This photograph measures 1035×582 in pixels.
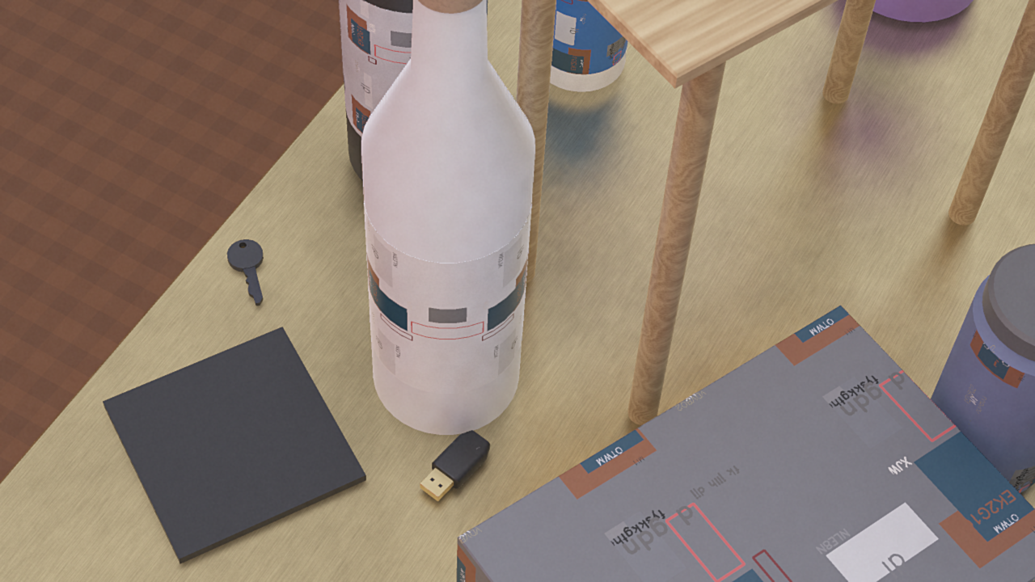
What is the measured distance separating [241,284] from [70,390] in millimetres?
961

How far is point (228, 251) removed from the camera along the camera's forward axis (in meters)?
0.983

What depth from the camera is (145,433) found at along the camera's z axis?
0.915 metres

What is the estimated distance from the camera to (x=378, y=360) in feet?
2.973

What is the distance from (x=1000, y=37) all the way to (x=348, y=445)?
478 millimetres

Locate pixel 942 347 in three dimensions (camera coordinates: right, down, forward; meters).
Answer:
(0.226, 0.030, 0.969)

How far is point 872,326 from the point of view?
38.39 inches

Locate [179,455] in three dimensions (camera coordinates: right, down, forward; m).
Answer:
(-0.168, 0.082, 0.909)

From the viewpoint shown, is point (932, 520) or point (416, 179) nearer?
point (416, 179)

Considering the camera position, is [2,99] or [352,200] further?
[2,99]

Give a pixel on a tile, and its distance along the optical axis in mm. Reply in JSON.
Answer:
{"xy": [233, 444], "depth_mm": 914}

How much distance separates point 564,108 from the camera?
3.459 feet

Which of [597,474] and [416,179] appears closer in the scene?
[416,179]

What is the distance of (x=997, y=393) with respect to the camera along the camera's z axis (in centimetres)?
84.2

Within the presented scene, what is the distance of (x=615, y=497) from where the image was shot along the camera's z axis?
0.837 metres

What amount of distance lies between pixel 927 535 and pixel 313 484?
0.297 metres

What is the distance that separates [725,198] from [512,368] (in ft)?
0.607

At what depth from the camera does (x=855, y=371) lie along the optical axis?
2.890 ft
